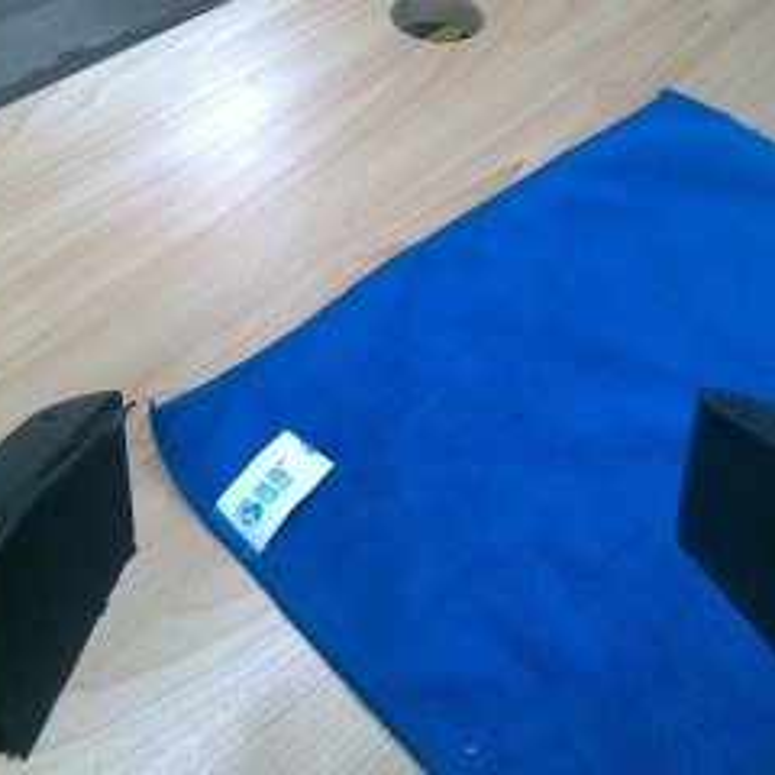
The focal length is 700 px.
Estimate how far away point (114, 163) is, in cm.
30.1
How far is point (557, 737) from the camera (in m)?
0.180
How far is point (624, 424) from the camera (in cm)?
23.1
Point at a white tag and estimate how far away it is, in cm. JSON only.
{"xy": [272, 485], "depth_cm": 21.8}
